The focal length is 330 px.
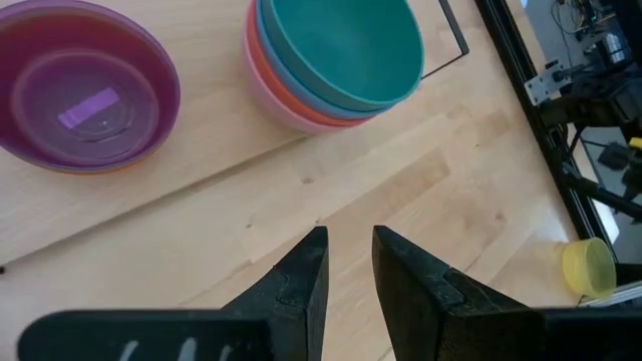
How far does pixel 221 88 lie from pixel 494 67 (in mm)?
576

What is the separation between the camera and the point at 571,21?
2.75 m

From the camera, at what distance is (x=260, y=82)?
0.866 feet

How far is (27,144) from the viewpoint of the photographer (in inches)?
8.46

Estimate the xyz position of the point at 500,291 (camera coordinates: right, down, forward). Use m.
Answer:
(0.295, 0.180, 0.539)

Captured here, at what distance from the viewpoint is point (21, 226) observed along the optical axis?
0.23 metres

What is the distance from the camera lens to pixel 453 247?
0.50 meters

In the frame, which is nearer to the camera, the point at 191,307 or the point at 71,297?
the point at 71,297

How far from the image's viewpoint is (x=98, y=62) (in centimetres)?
24.6

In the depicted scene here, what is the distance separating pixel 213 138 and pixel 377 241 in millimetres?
247

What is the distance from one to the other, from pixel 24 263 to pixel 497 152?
0.67 m

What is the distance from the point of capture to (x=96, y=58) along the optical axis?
0.803 feet

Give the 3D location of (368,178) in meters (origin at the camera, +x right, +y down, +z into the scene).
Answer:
(0.061, -0.007, 0.443)

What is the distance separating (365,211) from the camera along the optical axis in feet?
1.42

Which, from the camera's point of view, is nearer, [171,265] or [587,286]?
[171,265]

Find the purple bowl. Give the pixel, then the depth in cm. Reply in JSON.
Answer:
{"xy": [85, 100], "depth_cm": 24.1}

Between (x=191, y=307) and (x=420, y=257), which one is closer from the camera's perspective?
(x=420, y=257)

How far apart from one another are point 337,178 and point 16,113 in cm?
30.4
